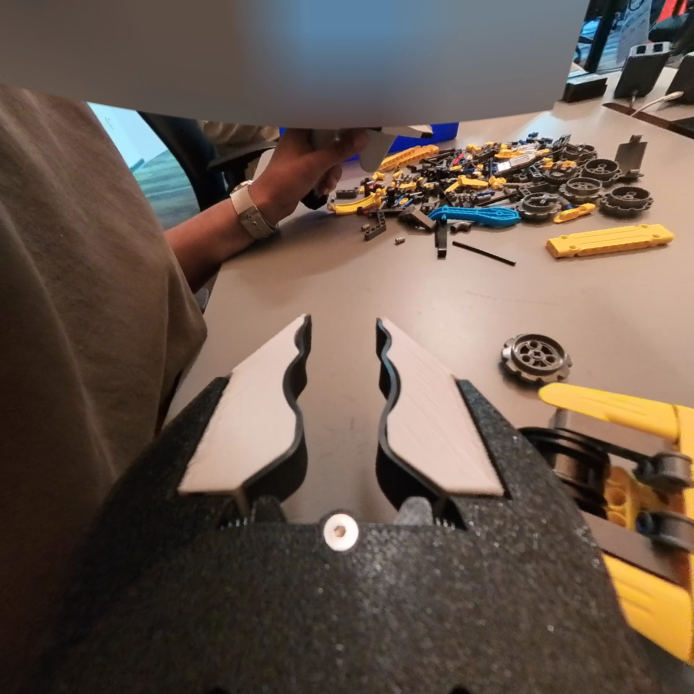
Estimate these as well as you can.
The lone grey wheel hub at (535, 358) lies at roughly 18.9 cm from the camera.
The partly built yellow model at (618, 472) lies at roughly 10.1 cm from the camera.
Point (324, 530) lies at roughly 5.3 cm from the camera.
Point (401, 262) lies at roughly 29.6 cm from the camera.
